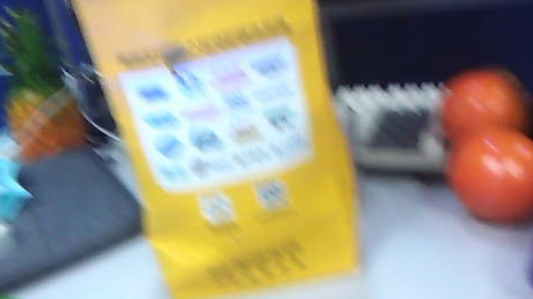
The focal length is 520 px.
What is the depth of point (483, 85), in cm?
48.2
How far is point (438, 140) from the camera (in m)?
0.52
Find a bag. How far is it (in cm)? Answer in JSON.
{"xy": [197, 14], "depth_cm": 32.3}
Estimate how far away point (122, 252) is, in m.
0.51
